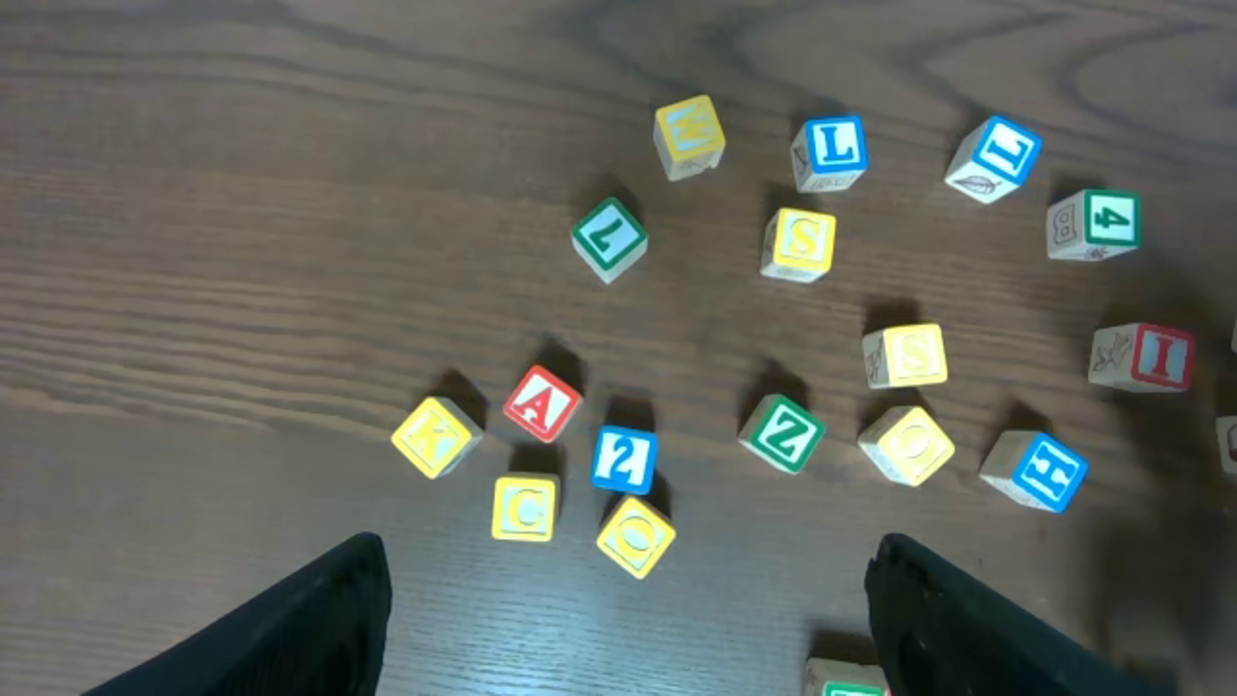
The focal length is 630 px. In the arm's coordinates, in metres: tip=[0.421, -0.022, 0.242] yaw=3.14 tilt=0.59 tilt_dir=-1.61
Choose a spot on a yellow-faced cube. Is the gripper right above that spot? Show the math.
Yellow-faced cube: pixel (638, 532)
Where the gripper would land: (609, 477)
Offset right in the image ≈ 0.015 m
Offset up in the image ≈ -0.027 m
Image right, in the arm's axes = (cos(yaw), sin(yaw)) = (cos(3.14), sin(3.14)) = (-1.000, 0.002)
Image up, in the arm's axes = (-sin(yaw), cos(yaw)) = (-0.002, -1.000)
Move = offset right × image right + offset up × image up = 0.015 × (-1.000, 0.002) + (-0.027) × (-0.002, -1.000) = (-0.015, 0.027) m
New position = tip + move = (0.421, -0.022) + (-0.015, 0.027) = (0.406, 0.005) m
Distance to move = √((-0.015)² + 0.027²) = 0.031 m
Lined up (within 0.02 m)? 0.031 ≥ 0.02, so no
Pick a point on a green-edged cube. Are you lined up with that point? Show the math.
Green-edged cube: pixel (607, 234)
Where the gripper would land: (609, 477)
Offset right in the image ≈ -0.001 m
Offset up in the image ≈ 0.123 m
Image right, in the arm's axes = (cos(yaw), sin(yaw)) = (cos(3.14), sin(3.14)) = (-1.000, 0.002)
Image up, in the arm's axes = (-sin(yaw), cos(yaw)) = (-0.002, -1.000)
Move = offset right × image right + offset up × image up = -0.001 × (-1.000, 0.002) + 0.123 × (-0.002, -1.000) = (0.001, -0.123) m
New position = tip + move = (0.421, -0.022) + (0.001, -0.123) = (0.422, -0.145) m
Distance to move = √(0.001² + (-0.123)²) = 0.123 m
Lined up (within 0.02 m)? 0.123 ≥ 0.02, so no
